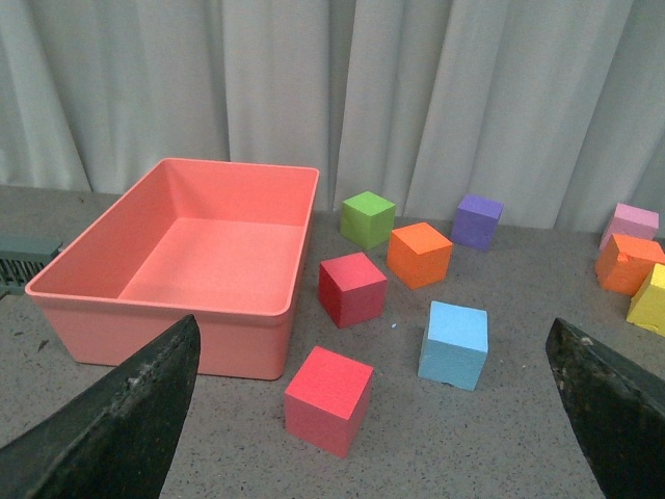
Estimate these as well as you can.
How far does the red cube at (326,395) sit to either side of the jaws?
left: 0.014 m
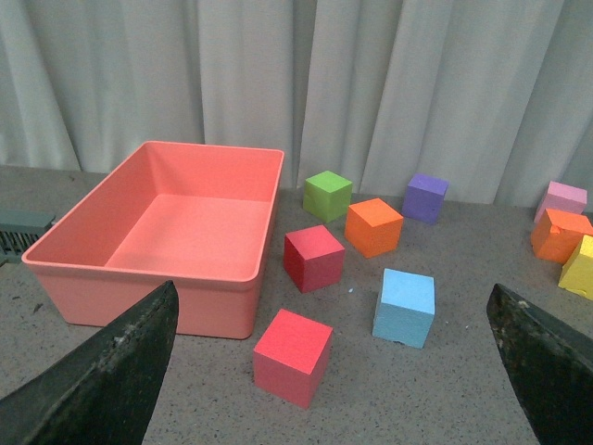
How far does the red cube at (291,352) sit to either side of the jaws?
left: 0.014 m
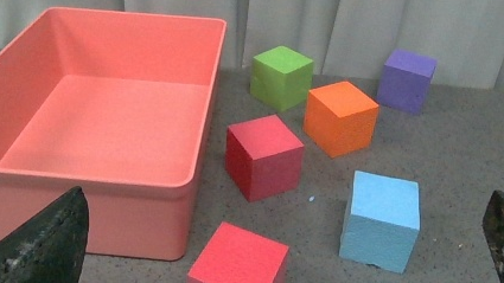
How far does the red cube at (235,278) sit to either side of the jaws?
left: 0.012 m
